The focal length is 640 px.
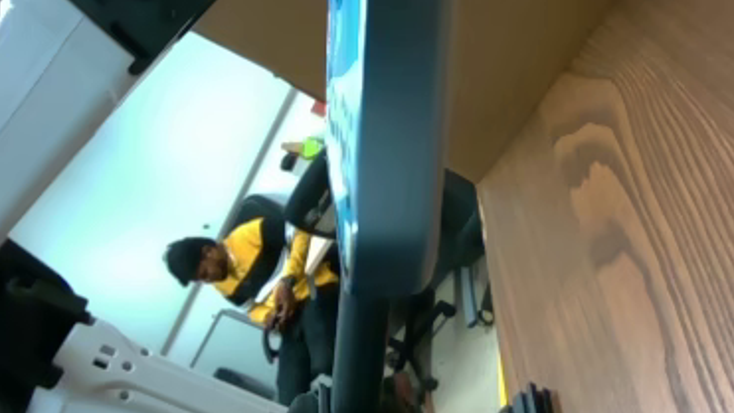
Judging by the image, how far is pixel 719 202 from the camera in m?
0.452

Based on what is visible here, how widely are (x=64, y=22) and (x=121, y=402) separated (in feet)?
0.672

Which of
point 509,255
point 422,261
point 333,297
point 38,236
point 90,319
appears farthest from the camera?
point 38,236

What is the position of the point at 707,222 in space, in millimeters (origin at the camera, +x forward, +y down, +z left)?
(454, 11, -239)

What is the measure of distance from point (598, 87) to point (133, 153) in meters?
2.208

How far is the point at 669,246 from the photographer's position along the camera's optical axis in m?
0.479

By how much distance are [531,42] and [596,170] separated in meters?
0.217

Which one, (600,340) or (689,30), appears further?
(689,30)

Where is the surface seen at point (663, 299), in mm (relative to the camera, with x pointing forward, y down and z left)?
(463, 66, -212)

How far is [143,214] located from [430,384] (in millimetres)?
1381

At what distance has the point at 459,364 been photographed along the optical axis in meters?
2.368

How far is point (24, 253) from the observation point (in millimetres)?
366

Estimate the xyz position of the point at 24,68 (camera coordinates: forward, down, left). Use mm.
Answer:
(249, -55, 136)

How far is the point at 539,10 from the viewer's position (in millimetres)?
740

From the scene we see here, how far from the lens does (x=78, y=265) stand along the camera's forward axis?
2.866 metres

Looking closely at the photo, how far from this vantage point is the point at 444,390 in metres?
2.411

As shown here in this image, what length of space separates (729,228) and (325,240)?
1.872m

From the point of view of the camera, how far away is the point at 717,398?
387 millimetres

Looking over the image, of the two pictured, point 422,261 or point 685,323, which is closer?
point 422,261

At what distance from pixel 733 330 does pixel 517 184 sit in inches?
15.22

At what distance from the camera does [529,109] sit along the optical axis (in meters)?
0.813

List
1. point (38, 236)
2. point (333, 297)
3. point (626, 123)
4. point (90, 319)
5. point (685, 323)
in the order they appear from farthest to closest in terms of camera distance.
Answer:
point (38, 236) > point (333, 297) > point (626, 123) > point (685, 323) > point (90, 319)
